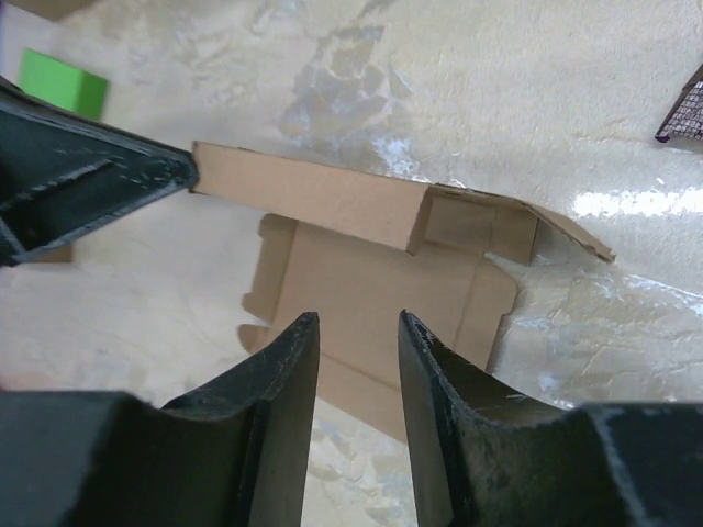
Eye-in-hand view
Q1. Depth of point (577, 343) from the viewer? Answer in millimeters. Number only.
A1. 192

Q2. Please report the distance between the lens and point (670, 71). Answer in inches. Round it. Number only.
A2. 7

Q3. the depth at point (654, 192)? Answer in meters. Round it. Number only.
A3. 0.18

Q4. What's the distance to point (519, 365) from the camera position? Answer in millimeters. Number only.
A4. 205

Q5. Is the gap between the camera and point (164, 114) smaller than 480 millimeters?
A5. Yes.

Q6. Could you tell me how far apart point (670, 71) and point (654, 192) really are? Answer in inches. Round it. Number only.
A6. 2

